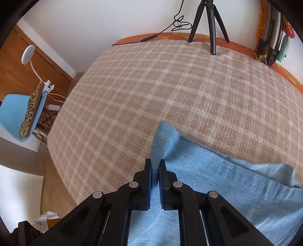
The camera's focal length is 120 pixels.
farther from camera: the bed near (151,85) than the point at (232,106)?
yes
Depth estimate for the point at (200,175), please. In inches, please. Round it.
6 in
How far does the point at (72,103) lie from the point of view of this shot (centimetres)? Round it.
34 cm
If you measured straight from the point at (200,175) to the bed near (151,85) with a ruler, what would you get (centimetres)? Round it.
20 cm
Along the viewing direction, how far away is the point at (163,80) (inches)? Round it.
9 in
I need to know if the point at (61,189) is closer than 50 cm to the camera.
no
